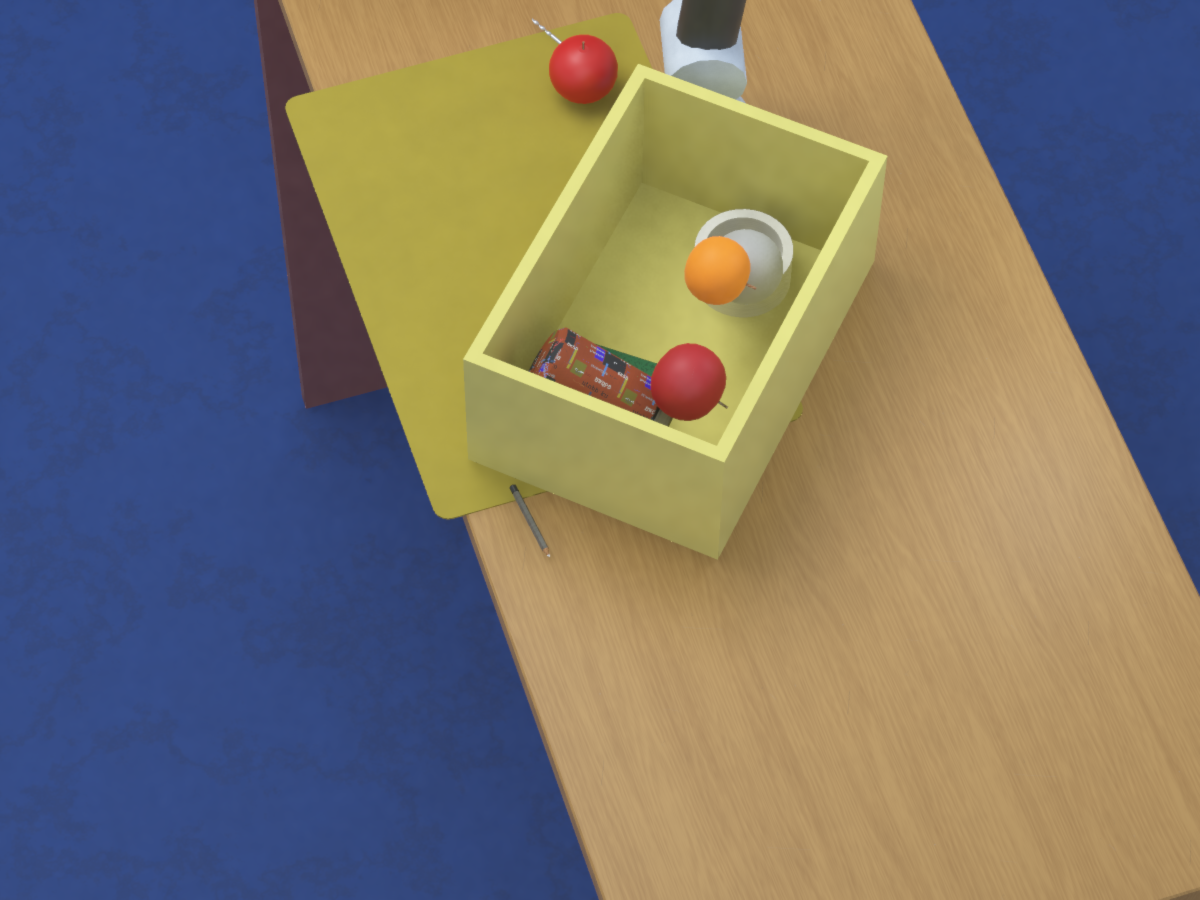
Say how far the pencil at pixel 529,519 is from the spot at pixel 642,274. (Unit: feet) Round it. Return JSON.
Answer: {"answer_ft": 1}
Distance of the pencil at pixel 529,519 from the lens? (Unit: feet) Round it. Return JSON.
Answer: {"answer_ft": 11}
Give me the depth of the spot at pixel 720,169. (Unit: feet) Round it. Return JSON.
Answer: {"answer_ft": 11}
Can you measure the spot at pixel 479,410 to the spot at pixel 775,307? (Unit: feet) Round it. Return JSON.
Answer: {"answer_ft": 1}
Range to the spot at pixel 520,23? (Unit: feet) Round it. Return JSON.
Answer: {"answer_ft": 12}
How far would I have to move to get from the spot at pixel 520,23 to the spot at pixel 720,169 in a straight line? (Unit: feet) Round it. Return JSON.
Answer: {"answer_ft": 1}
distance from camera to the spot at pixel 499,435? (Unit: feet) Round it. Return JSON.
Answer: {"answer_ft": 11}
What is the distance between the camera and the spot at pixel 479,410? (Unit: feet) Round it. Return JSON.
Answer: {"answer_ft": 10}
